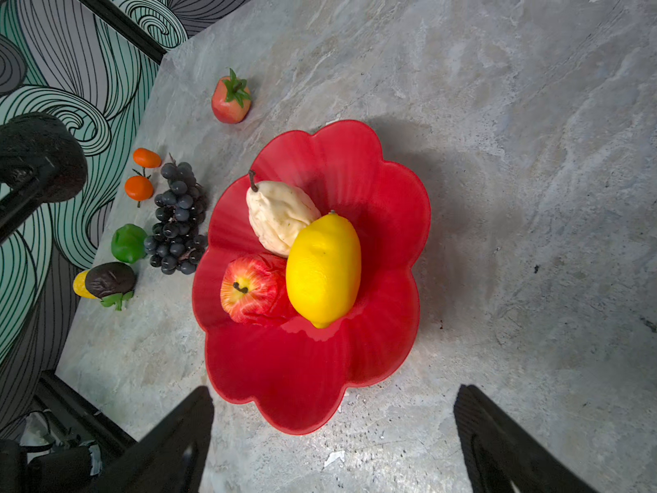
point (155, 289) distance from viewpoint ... 43.4 centimetres.
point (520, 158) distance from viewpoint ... 22.2 centimetres.
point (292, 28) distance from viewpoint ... 44.2 centimetres.
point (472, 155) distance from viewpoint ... 24.1 centimetres.
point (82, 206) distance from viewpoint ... 61.5 centimetres.
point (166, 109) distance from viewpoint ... 60.0 centimetres.
